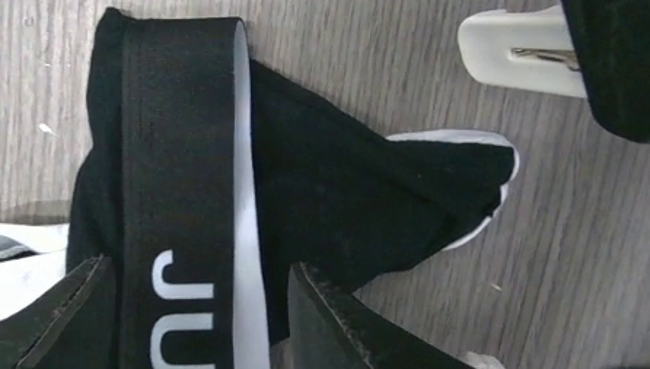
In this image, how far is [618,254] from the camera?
19.6 cm

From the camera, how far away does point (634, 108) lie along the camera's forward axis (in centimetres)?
10.0

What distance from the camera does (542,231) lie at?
19.3 centimetres

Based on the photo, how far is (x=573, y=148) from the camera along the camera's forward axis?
18.9 cm

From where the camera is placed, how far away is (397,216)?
0.585 ft

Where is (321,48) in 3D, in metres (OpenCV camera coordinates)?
(-0.002, -0.038, 0.179)

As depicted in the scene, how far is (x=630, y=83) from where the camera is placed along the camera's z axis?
0.098 metres

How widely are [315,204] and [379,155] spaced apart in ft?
0.071

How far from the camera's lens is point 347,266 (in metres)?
0.178

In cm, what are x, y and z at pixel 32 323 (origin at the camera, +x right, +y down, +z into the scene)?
(-4.7, 2.2, 9.4)

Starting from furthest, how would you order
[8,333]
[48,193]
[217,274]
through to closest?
[48,193] → [217,274] → [8,333]

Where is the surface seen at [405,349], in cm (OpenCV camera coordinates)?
(1.1, 2.4, 9.4)

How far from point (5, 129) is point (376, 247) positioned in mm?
115

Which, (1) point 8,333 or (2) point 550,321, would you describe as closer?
(1) point 8,333

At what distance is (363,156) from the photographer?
0.174 m

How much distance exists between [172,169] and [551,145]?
105mm

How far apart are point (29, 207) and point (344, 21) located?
0.357 ft

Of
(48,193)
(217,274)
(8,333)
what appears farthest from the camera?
(48,193)

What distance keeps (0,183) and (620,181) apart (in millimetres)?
180

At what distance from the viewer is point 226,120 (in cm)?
16.4

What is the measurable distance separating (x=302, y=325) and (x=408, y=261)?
0.069 m

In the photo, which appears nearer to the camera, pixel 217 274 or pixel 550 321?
pixel 217 274

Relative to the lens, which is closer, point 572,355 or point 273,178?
point 273,178
